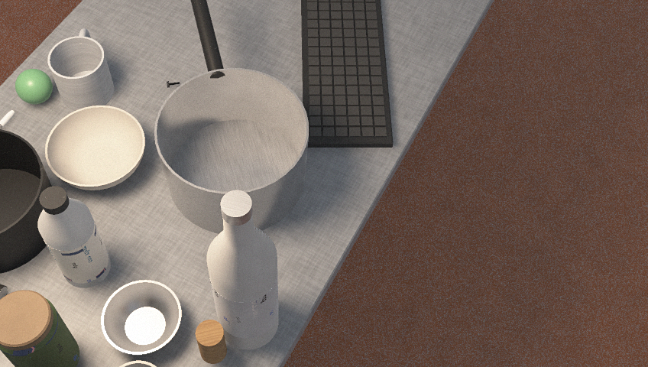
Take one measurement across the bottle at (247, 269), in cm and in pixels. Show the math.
Physical size ≈ 7.2 cm
Edges: (209, 271), (277, 269)
Size in the image = √((277 - 209)² + (271 - 269)²) = 68 px
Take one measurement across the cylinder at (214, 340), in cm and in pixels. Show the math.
Physical size ≈ 3.2 cm
Edges: (198, 344), (225, 339)
Size in the image = √((225 - 198)² + (344 - 339)²) = 27 px
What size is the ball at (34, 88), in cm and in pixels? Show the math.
Physical size ≈ 4.9 cm
Edges: (34, 69), (34, 103)
Size in the image = 103 - 69 = 34 px
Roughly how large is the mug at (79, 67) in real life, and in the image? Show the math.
Physical size ≈ 10.2 cm
Edges: (68, 38), (94, 104)
Size in the image = √((94 - 68)² + (104 - 38)²) = 71 px
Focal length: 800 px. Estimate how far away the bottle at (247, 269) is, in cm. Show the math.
Depth = focal length · physical size / size in the image = 800 · 7.2 / 68 = 84.7 cm
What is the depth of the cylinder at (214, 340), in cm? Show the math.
Depth = focal length · physical size / size in the image = 800 · 3.2 / 27 = 94.8 cm
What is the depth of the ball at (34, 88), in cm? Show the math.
Depth = focal length · physical size / size in the image = 800 · 4.9 / 34 = 115.3 cm
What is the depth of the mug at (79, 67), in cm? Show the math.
Depth = focal length · physical size / size in the image = 800 · 10.2 / 71 = 114.9 cm
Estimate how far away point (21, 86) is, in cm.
114.7
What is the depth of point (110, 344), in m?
1.00
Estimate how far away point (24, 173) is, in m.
1.12
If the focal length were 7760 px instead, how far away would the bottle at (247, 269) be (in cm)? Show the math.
Depth = focal length · physical size / size in the image = 7760 · 7.2 / 68 = 821.6 cm
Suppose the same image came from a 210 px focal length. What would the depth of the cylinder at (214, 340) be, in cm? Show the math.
Depth = focal length · physical size / size in the image = 210 · 3.2 / 27 = 24.9 cm
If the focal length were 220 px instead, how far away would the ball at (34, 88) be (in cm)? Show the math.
Depth = focal length · physical size / size in the image = 220 · 4.9 / 34 = 31.7 cm
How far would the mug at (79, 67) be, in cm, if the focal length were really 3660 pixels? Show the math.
Depth = focal length · physical size / size in the image = 3660 · 10.2 / 71 = 525.8 cm
